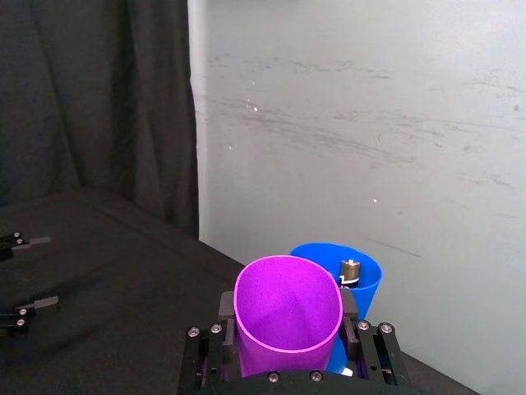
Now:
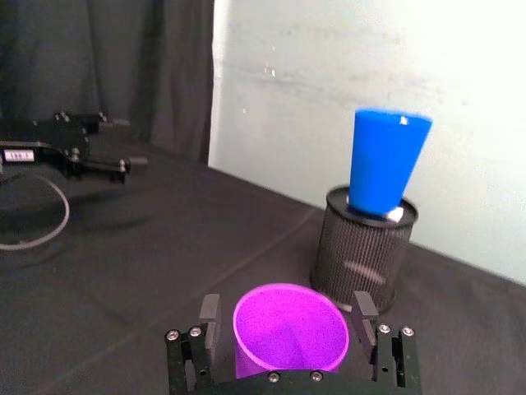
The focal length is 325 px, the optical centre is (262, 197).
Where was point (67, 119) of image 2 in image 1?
out of view
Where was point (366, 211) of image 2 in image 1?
out of view
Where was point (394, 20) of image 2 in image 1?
[379, 54]
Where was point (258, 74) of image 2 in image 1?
[240, 110]
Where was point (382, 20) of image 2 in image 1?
[366, 54]
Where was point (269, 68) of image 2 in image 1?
[251, 104]
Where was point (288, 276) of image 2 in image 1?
out of view
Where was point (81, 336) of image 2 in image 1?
out of view
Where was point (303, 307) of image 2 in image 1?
moved
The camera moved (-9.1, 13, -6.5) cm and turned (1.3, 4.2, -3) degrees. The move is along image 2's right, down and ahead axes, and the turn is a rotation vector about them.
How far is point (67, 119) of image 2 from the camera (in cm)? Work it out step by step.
Same point in image 1: out of view, so can't triangulate
Depth ≈ 34.6 cm
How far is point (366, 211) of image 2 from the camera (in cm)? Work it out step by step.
Same point in image 1: out of view, so can't triangulate
Depth ≈ 28.6 cm
